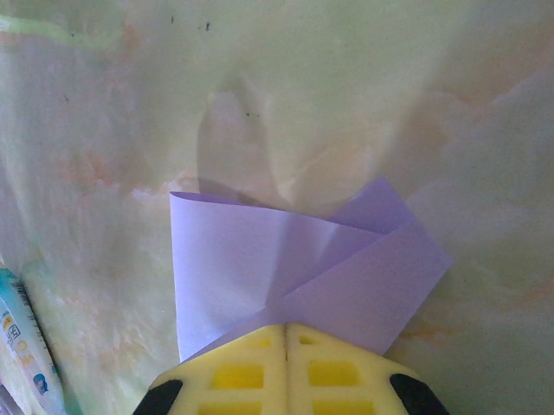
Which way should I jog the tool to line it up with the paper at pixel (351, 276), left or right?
Right
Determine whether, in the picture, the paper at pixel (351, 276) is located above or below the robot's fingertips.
Above
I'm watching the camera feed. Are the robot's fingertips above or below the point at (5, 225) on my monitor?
Below
